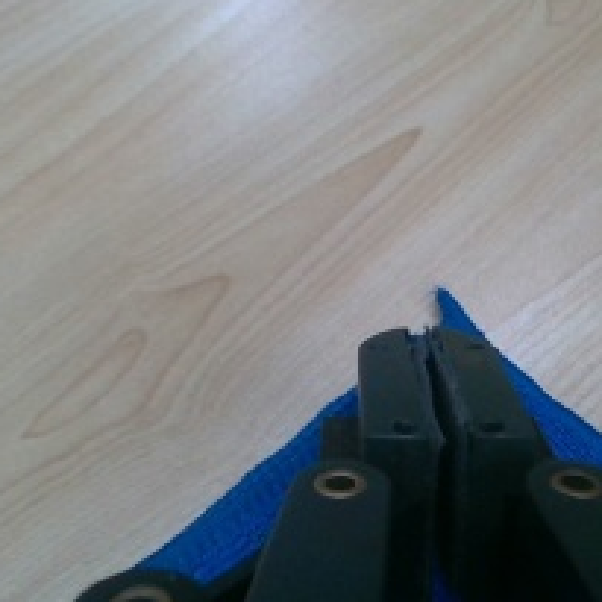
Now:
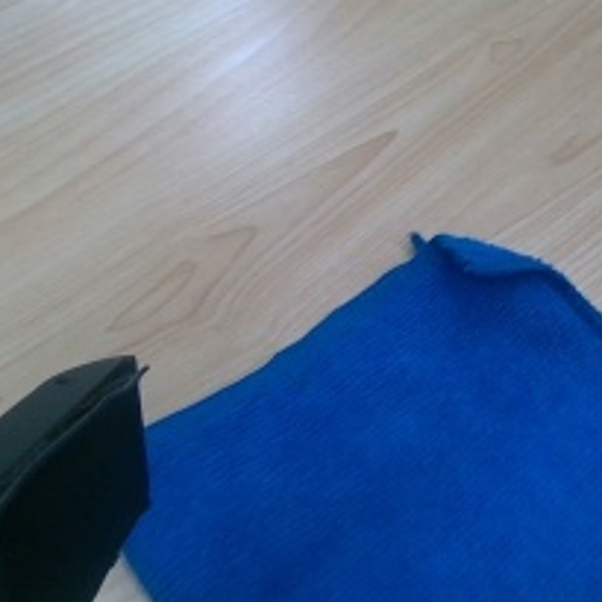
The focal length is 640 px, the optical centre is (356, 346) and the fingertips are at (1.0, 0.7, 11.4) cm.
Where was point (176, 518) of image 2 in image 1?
out of view
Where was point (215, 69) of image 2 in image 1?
[181, 42]
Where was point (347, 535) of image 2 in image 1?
out of view
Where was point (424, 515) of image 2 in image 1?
out of view
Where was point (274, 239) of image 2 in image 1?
[253, 294]
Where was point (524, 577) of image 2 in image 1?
out of view
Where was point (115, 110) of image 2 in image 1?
[48, 104]
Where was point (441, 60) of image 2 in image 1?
[481, 23]
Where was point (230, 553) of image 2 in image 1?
out of view
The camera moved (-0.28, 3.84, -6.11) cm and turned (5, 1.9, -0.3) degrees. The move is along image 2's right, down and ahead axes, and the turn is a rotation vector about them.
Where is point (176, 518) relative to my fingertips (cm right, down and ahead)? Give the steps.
Match in image 1: out of view, so can't triangulate
Depth by eye ≈ 17.5 cm
Right of the camera = (x - centre x) * depth / focal length = (176 - 356) * 17.5 / 640 = -4.9 cm
Down from the camera = (y - centre y) * depth / focal length = (518 - 346) * 17.5 / 640 = 4.7 cm
Offset = (right, down, depth) - fingertips = (-4.9, 4.7, 17.5) - (1.0, 0.7, 11.4) = (-5.9, 4.0, 6.1) cm
Would closing now pinch that exact spot? no
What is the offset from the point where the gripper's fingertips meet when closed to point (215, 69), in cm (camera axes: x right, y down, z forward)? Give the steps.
Match in image 1: (181, 42)
Lens distortion: small
Without the rotation = (181, 42) rotated by (-5, -1.9, 0.3) degrees = (166, 104)
Parallax in x = 166 - 215 = -49 px
Pixels from centre = 166 - 356 = -190 px
Depth = (focal length * move right - pixels from centre * move ahead) / parallax = (640 * (-0.28) - (-190) * (-6.11)) / (-49) = (-179.2 - 1160.9) / (-49) = -1340.1 / (-49) = 27.3 cm
Right of the camera = (x - centre x) * depth / focal length = (215 - 356) * 27.3 / 640 = -6.0 cm
Down from the camera = (y - centre y) * depth / focal length = (69 - 346) * 27.3 / 640 = -11.8 cm
Offset = (right, down, depth) - fingertips = (-6.0, -11.8, 27.3) - (1.0, 0.7, 11.4) = (-7.0, -12.5, 15.9) cm
Would closing now pinch that exact spot? no
